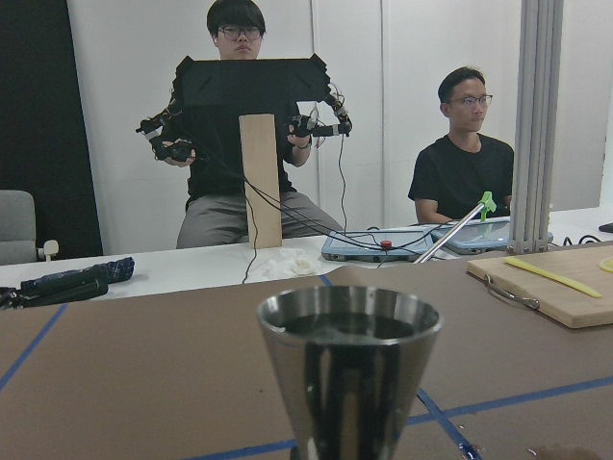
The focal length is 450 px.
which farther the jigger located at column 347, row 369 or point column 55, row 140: point column 55, row 140
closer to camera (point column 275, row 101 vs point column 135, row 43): point column 275, row 101
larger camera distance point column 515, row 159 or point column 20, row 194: point column 20, row 194
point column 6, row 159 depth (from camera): 2.1 metres
